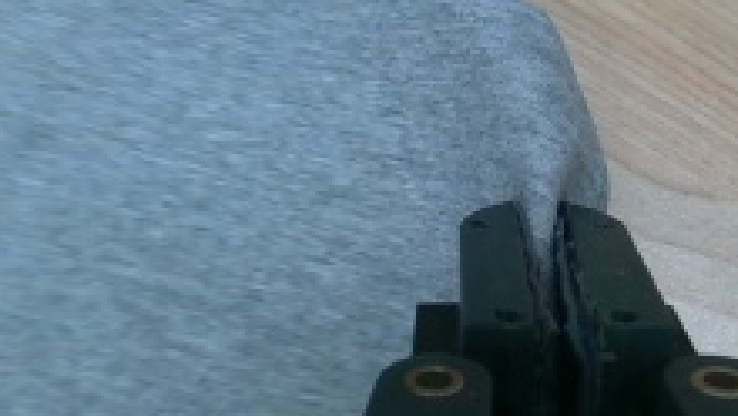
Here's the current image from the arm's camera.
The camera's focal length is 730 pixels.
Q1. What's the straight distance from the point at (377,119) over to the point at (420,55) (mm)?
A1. About 13 mm.

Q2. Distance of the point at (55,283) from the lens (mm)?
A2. About 140 mm.

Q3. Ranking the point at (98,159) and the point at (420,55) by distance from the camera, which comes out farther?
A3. The point at (98,159).

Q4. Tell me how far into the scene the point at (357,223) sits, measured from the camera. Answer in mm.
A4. About 113 mm.

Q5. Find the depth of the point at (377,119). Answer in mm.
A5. About 120 mm.

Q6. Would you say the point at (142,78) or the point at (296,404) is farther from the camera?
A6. The point at (142,78).

